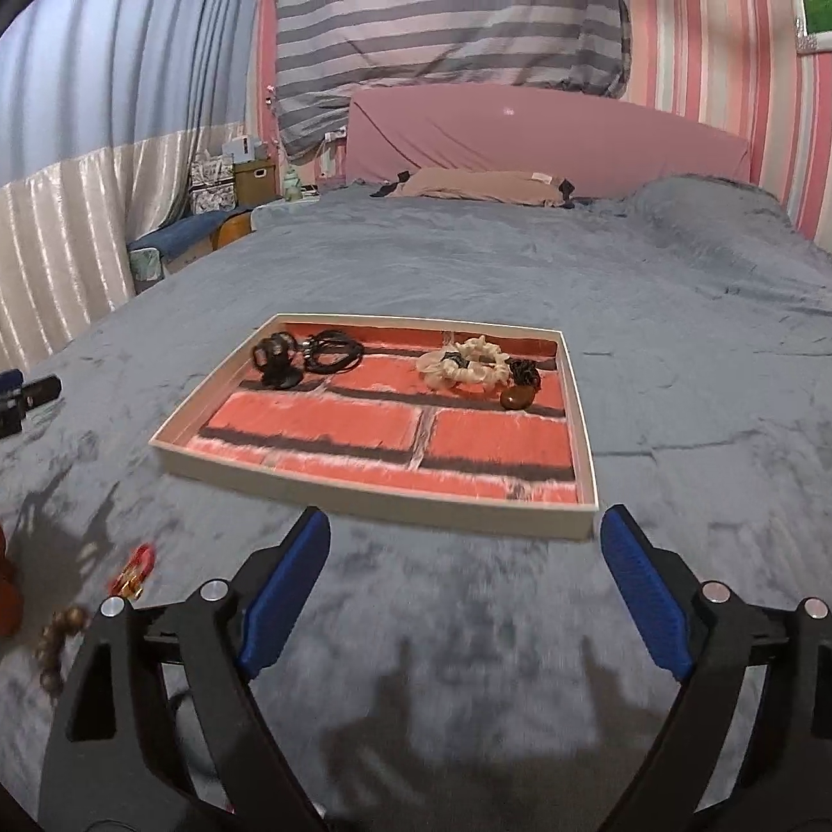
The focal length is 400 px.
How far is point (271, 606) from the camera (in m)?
0.071
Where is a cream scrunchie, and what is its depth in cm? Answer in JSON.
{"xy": [438, 371], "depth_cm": 37.3}
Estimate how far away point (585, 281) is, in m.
0.654
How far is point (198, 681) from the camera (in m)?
0.045
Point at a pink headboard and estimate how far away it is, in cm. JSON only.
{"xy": [605, 145], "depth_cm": 141.7}
